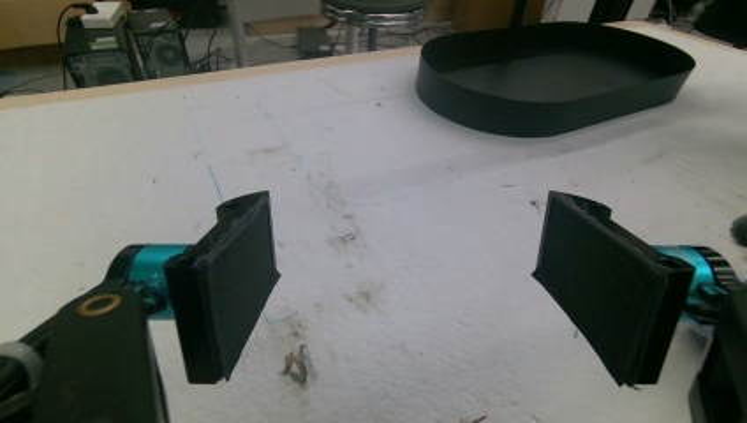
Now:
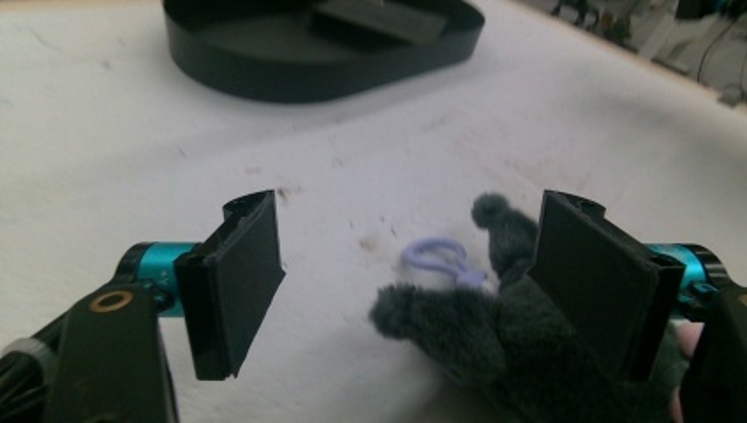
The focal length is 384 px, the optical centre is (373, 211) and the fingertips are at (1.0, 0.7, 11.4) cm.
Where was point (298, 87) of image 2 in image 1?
[530, 122]
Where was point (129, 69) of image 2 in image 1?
[394, 108]
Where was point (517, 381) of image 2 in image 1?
out of view
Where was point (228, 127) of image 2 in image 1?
[476, 153]
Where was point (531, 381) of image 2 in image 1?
out of view
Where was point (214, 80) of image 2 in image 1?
[457, 116]
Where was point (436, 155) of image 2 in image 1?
[662, 185]
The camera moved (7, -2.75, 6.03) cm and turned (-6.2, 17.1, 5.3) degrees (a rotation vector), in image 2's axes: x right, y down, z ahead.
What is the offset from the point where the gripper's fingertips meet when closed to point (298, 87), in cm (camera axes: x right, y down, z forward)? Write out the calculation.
Match in image 1: (530, 122)
Lens distortion: small
Without the rotation = (530, 122) rotated by (6.2, -17.1, -5.3) degrees = (400, 76)
Parallax in x = 400 - 298 = 102 px
Pixels from centre = 400 - 373 = 27 px
Depth = (focal length × move right - pixels from centre × move ahead) / parallax = (384 × 7 - 27 × 6.03) / 102 = (2688 - 162.81) / 102 = 2525.19 / 102 = 24.8 cm
Right of the camera = (x - centre x) × depth / focal length = (298 - 373) × 24.8 / 384 = -4.8 cm
Down from the camera = (y - centre y) × depth / focal length = (87 - 211) × 24.8 / 384 = -8.0 cm
Offset = (right, down, depth) - fingertips = (-4.8, -8.0, 24.8) - (1.0, 0.7, 11.4) = (-5.8, -8.7, 13.4) cm
If I closed now, would that point be between the fingertips? no
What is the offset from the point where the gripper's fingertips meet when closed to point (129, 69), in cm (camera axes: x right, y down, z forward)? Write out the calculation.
Match in image 1: (394, 108)
Lens distortion: small
Without the rotation = (394, 108) rotated by (6.2, -17.1, -5.3) degrees = (264, 61)
Parallax in x = 264 - 129 = 135 px
Pixels from centre = 264 - 373 = -109 px
Depth = (focal length × move right - pixels from centre × move ahead) / parallax = (384 × 7 - (-109) × 6.03) / 135 = (2688 - (-657.27)) / 135 = 3345.27 / 135 = 24.8 cm
Right of the camera ≈ -16.0 cm
Down from the camera ≈ -9.3 cm
Offset = (right, down, depth) - fingertips = (-16.0, -9.3, 24.8) - (1.0, 0.7, 11.4) = (-17.0, -10.0, 13.4) cm
If I closed now, would that point be between the fingertips? no
